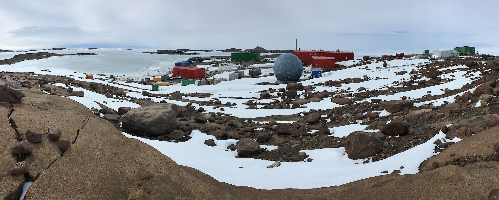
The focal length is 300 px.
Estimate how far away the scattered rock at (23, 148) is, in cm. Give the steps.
Edges: (11, 148), (33, 148)
True size ≈ 31.6 cm
Apparent size = 33 - 11 = 22 px
Depth = focal length * true size / apparent size = 300 * 31.6 / 22 = 430.9 cm
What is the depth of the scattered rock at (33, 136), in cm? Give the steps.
Edges: (25, 134), (42, 138)
True size ≈ 27.8 cm
Apparent size = sqrt((42 - 25)^2 + (138 - 134)^2) = 17 px
Depth = focal length * true size / apparent size = 300 * 27.8 / 17 = 490.6 cm
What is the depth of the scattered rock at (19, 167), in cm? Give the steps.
Edges: (10, 170), (28, 167)
True size ≈ 25.6 cm
Apparent size = sqrt((28 - 10)^2 + (170 - 167)^2) = 18 px
Depth = focal length * true size / apparent size = 300 * 25.6 / 18 = 426.7 cm
